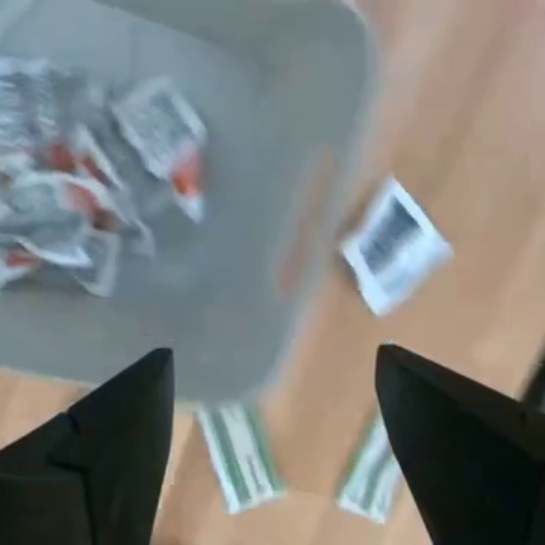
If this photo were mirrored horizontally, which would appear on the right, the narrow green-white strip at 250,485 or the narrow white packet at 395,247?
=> the narrow green-white strip
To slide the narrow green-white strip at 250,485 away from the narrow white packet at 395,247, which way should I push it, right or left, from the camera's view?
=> left
